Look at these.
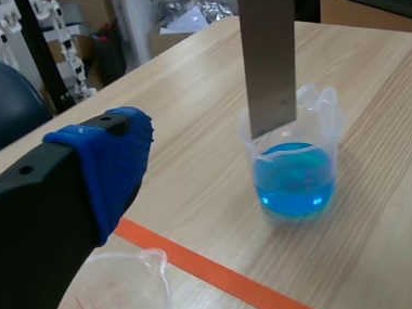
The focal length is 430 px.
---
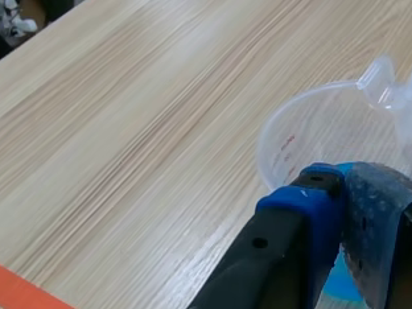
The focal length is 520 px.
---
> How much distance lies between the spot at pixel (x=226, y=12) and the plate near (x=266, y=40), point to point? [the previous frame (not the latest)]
223.1 centimetres
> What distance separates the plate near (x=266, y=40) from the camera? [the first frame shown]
29.4 centimetres
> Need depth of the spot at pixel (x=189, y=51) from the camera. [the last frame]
48.1 centimetres
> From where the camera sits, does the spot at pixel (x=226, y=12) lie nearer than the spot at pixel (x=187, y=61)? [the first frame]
no
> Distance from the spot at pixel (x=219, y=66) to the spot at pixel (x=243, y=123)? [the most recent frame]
8.0 centimetres
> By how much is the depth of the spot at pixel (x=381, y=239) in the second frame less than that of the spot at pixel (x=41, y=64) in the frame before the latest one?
185.3 centimetres
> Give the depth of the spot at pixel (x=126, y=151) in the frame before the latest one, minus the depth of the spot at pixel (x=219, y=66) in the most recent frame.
-33.8 centimetres
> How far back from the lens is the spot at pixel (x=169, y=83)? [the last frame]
44.9 centimetres
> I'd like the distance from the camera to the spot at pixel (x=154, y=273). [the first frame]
26.7 centimetres
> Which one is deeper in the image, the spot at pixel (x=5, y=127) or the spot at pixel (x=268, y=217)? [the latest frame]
the spot at pixel (x=5, y=127)
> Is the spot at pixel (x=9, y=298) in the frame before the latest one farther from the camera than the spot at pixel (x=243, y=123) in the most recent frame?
no
